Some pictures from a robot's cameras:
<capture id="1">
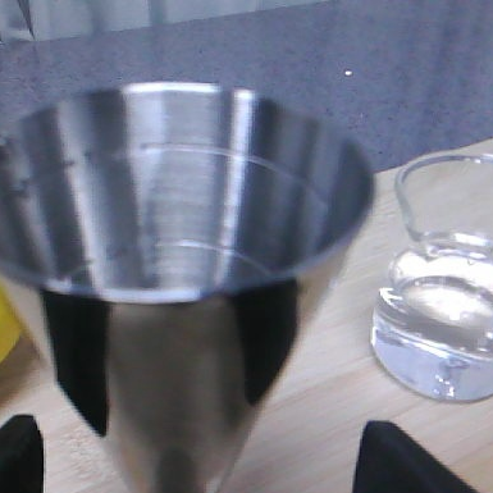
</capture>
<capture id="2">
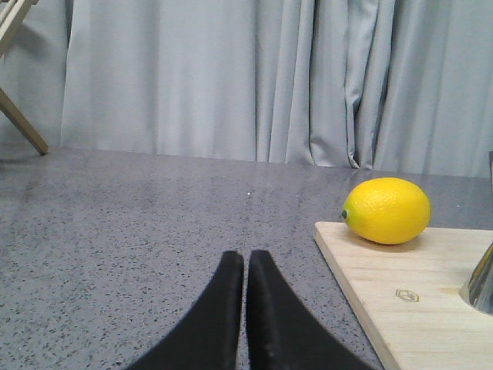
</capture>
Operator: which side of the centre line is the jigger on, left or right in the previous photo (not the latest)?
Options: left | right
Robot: left
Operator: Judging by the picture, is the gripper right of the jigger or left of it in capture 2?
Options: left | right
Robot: left
